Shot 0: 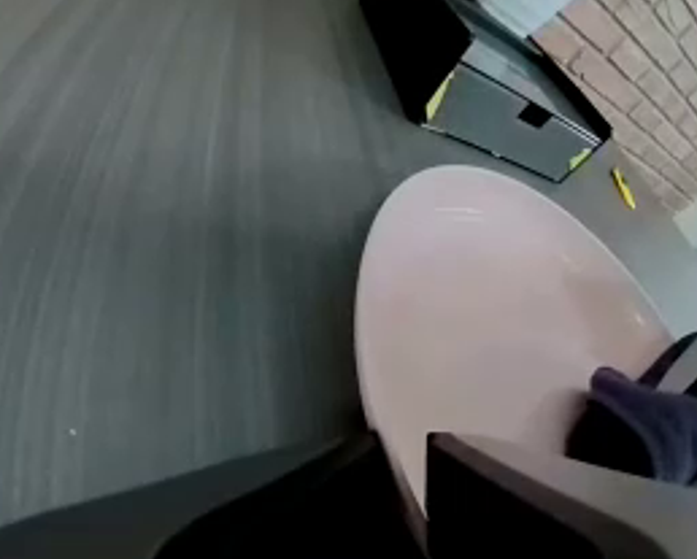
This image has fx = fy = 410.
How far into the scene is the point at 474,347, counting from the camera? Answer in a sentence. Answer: The camera is 17.6 cm from the point at 474,347.
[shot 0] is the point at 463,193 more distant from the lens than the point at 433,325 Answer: yes
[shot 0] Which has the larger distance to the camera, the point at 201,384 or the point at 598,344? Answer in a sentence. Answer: My answer is the point at 598,344.
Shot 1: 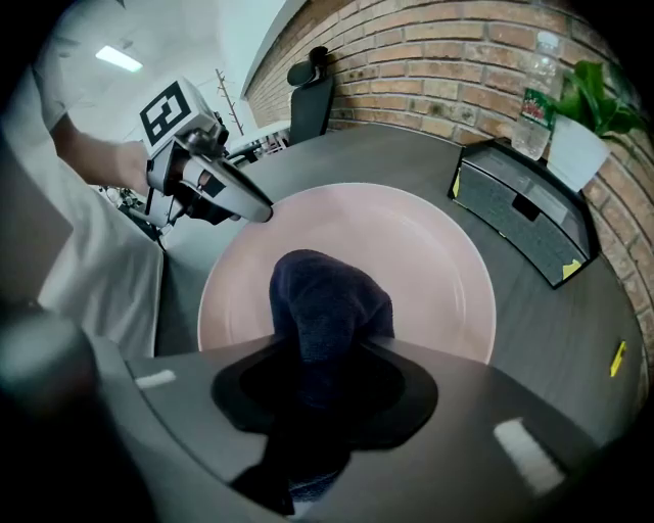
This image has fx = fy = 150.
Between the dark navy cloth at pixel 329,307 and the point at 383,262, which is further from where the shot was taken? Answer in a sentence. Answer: The point at 383,262 is further away.
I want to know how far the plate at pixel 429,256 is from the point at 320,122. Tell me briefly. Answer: Estimated: 71.3 cm.
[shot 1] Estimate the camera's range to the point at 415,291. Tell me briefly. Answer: Looks like 12.3 cm.
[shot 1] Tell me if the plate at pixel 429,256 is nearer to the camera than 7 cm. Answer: no
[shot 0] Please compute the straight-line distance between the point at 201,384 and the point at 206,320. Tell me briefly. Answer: roughly 2.3 cm
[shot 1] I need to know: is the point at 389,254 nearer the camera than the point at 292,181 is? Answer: yes
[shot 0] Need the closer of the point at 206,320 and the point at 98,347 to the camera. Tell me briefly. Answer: The point at 98,347, it seems.
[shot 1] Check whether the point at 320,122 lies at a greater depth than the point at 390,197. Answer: yes
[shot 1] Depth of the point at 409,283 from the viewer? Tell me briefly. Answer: 12.9 cm or so.
